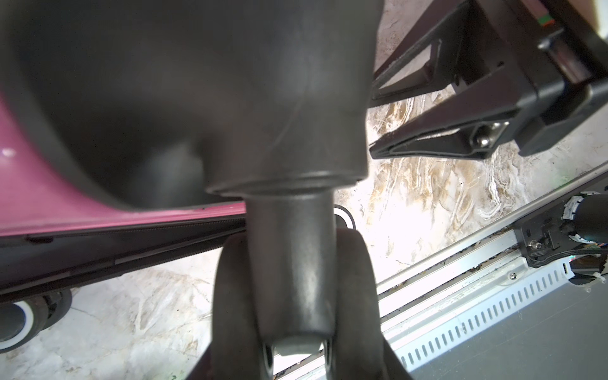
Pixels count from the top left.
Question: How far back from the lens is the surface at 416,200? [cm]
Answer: Estimated at 29.5 centimetres.

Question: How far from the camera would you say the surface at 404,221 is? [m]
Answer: Roughly 0.295 metres from the viewpoint.

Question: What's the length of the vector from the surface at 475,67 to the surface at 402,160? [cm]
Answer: Estimated: 15.9 centimetres.

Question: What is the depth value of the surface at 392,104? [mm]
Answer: Looks like 286 millimetres.

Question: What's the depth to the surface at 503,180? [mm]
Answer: Around 311 millimetres.

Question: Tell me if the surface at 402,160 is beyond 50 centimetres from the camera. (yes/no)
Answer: No.

